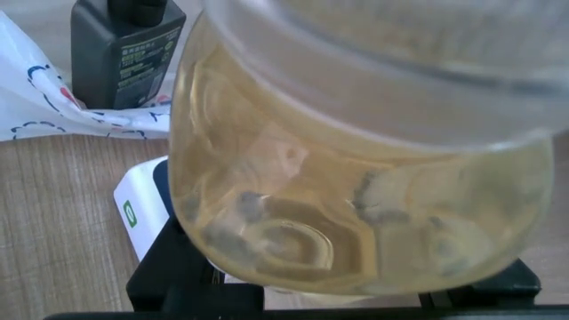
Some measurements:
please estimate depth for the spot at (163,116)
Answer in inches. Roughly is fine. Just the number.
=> 8
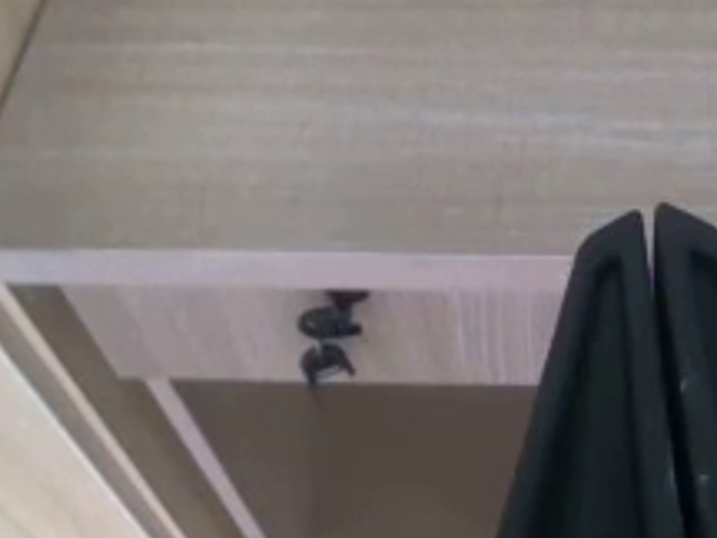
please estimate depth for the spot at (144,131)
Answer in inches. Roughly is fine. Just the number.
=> 23
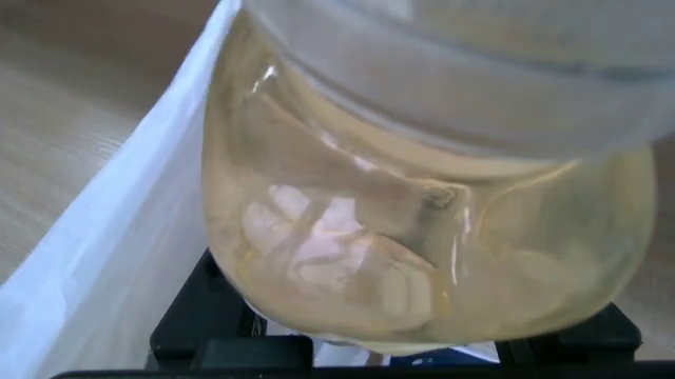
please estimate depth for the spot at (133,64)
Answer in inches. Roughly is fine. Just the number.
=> 18
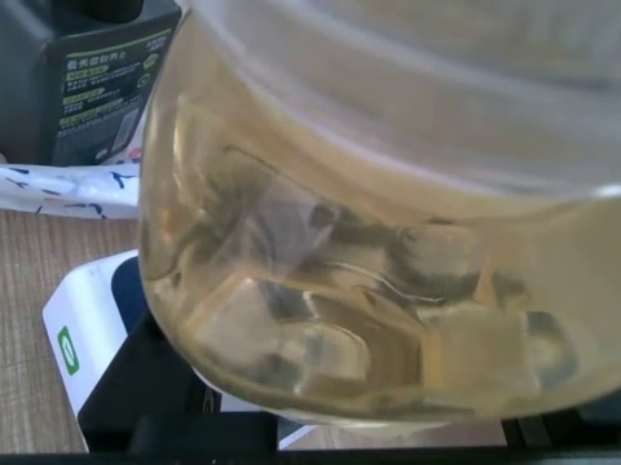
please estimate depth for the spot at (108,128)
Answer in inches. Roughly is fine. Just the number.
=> 8
